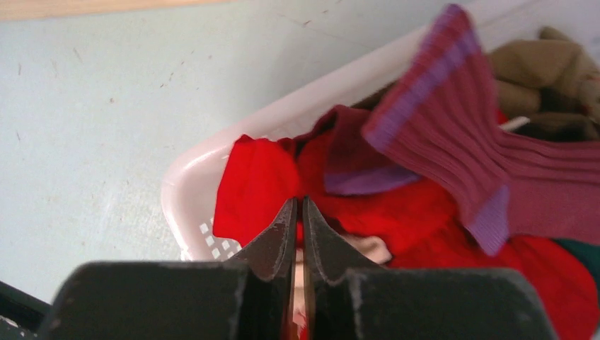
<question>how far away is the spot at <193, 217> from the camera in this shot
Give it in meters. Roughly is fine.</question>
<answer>Close to 0.22 m.</answer>
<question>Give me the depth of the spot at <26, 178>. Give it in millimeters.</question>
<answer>331 mm or so.</answer>
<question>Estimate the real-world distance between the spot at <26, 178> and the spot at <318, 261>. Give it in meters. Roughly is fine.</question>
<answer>It's about 0.40 m.</answer>
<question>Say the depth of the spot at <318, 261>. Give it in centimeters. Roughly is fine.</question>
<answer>The spot at <318, 261> sits about 8 cm away.</answer>
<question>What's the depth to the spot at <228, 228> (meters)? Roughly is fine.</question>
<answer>0.20 m, roughly.</answer>
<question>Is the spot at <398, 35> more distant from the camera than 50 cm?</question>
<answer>Nope</answer>
